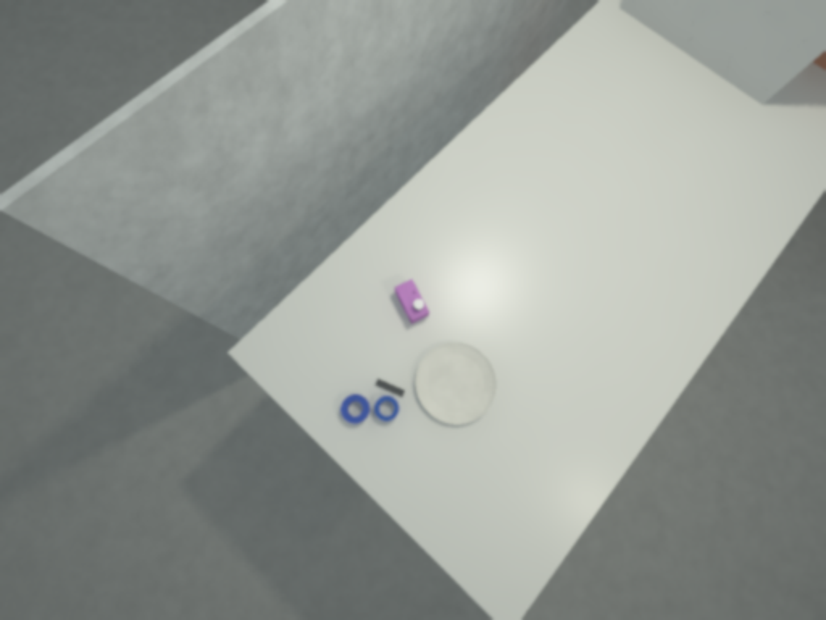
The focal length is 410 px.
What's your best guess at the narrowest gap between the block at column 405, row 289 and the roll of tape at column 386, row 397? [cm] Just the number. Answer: 17.0
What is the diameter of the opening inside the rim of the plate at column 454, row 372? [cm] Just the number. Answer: 17.8
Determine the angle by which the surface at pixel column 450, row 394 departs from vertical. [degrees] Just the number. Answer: 90
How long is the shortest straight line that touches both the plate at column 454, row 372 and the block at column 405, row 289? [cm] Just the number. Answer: 7.4
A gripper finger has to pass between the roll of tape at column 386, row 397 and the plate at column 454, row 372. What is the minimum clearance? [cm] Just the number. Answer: 4.5
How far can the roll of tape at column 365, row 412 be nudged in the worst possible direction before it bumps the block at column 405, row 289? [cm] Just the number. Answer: 19.5
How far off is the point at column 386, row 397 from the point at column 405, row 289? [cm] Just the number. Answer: 24.5
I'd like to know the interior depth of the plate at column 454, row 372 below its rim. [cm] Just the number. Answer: 1.0
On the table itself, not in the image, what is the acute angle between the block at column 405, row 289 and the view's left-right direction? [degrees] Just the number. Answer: 63
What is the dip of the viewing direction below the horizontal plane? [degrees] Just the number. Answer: 75
